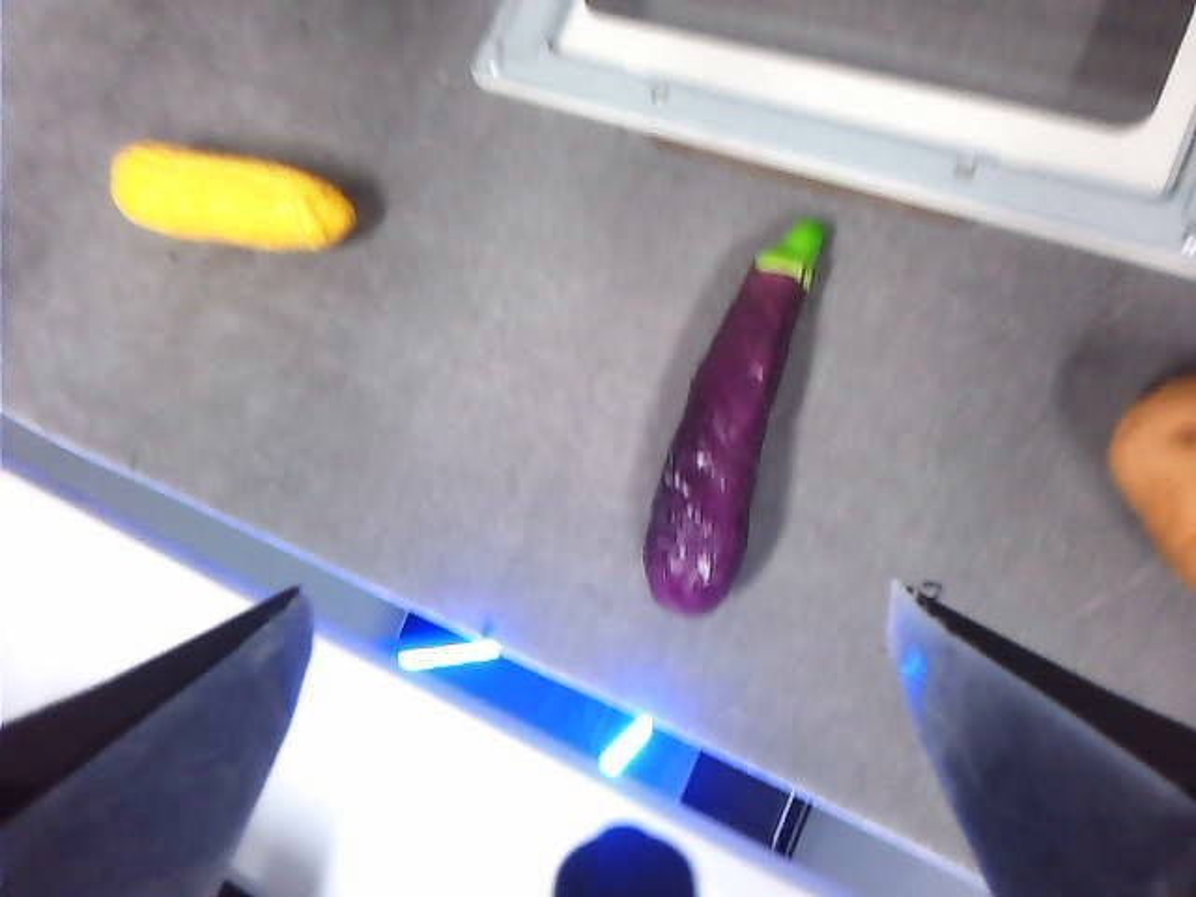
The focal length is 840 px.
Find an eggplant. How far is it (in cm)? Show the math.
Pixel: (731, 434)
Opposite edges: (677, 612), (770, 246)
Size in pixels = √((770 − 677)² + (612 − 246)²) = 378 px
True size ≈ 15.6 cm
Distance from the camera = focal length × true size ÷ size in pixels = 840 × 15.6 ÷ 378 = 34.7 cm
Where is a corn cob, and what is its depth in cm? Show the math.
Pixel: (232, 195)
Opposite edges: (109, 181), (355, 220)
Size in pixels = √((355 − 109)² + (220 − 181)²) = 249 px
True size ≈ 12.9 cm
Distance from the camera = focal length × true size ÷ size in pixels = 840 × 12.9 ÷ 249 = 43.5 cm
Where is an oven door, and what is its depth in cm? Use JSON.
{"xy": [879, 116], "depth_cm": 31.5}
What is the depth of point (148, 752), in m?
0.09
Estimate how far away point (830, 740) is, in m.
0.34
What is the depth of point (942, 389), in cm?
34.2
